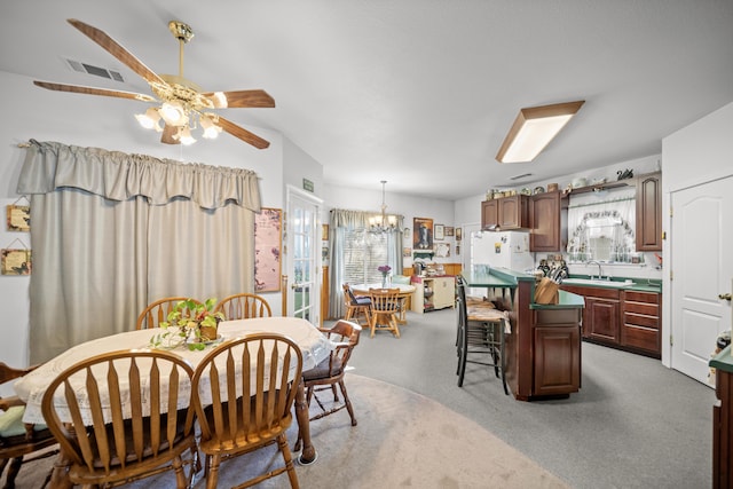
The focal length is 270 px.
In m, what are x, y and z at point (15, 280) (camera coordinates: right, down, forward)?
(-2.57, 0.26, 1.97)

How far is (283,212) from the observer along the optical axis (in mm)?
2965

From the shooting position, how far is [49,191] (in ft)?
6.57

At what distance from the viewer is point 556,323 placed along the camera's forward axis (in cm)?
228

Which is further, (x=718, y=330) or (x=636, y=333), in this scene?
(x=636, y=333)

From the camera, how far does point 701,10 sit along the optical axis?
4.65 ft

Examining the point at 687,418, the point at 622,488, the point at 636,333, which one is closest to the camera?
the point at 622,488

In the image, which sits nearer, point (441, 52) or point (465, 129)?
point (441, 52)

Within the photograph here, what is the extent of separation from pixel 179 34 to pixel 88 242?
173 cm

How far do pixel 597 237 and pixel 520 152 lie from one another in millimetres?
2176

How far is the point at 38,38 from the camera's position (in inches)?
64.4

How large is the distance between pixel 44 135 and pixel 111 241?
0.89 meters

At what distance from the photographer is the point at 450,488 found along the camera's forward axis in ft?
4.85

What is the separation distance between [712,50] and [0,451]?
14.6 feet

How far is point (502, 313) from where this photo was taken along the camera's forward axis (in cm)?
259

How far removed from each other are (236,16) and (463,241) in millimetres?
6176

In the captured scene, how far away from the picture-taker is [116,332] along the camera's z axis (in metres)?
2.14

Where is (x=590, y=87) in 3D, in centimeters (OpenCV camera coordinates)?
(172, -121, 207)

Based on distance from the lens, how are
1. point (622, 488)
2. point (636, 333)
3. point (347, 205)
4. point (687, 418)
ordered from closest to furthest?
point (622, 488) < point (687, 418) < point (636, 333) < point (347, 205)

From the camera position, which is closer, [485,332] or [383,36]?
[383,36]

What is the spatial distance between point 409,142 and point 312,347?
2.55 metres

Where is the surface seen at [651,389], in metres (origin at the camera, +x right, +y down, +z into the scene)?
(2.63, 1.34, 2.48)

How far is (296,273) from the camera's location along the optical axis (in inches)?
132
